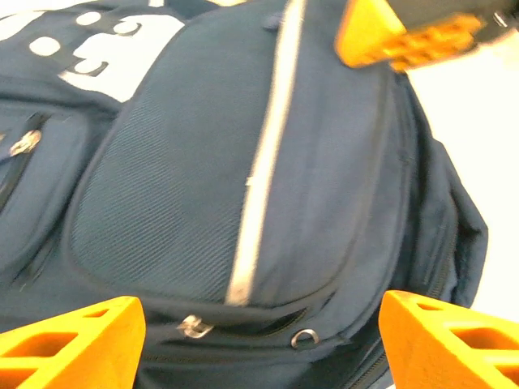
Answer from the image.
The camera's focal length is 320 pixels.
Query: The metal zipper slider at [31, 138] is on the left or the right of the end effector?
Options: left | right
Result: left
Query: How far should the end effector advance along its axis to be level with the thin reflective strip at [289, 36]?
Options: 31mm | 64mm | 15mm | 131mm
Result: 131mm
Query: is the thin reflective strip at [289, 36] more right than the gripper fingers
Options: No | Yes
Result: Yes
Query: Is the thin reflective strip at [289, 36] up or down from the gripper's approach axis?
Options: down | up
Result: up
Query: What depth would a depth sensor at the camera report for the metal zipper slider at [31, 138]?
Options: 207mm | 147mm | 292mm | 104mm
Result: 207mm
